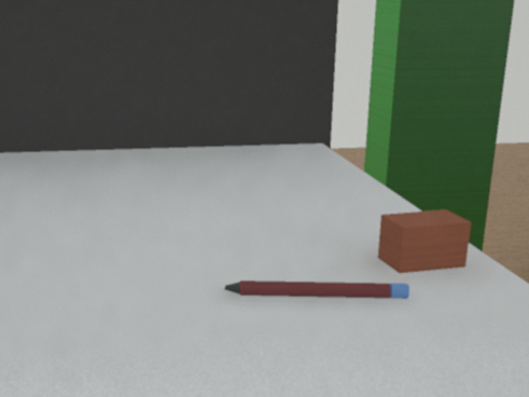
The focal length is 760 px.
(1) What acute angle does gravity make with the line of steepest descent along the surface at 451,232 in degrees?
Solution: 0°
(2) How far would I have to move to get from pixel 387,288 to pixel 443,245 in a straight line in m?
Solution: 0.082 m
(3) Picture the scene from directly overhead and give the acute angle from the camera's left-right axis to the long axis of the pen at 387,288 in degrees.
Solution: 1°
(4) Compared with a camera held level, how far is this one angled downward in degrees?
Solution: 15°
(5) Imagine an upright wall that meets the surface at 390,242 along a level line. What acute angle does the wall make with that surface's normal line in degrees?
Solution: 90°
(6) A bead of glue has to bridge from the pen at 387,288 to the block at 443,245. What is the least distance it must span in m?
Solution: 0.044 m
